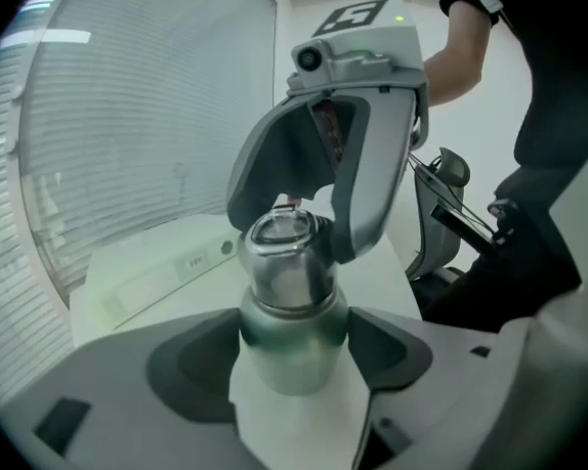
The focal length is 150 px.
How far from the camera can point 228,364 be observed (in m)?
0.063

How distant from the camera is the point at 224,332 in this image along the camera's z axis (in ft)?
0.213

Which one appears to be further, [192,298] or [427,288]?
[427,288]

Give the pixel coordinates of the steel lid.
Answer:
(286, 261)

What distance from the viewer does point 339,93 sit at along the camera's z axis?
0.238 ft

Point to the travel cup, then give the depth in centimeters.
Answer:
(293, 333), 6.6 centimeters

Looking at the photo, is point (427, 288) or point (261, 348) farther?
point (427, 288)

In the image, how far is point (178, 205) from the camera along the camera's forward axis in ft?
1.362

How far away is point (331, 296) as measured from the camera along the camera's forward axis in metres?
0.073

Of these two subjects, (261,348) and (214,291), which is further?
(214,291)

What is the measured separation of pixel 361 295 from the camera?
207 millimetres

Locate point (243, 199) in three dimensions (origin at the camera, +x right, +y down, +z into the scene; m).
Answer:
(-0.028, -0.020, 0.083)

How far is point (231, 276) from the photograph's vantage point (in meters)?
0.246

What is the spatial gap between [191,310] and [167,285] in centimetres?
6.0

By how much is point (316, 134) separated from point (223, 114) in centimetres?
64.2

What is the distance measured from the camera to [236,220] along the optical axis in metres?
0.085

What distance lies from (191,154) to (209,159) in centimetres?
7.9

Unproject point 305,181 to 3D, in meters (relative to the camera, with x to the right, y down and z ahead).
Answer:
(0.011, -0.048, 0.134)

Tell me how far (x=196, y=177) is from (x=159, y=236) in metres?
0.277
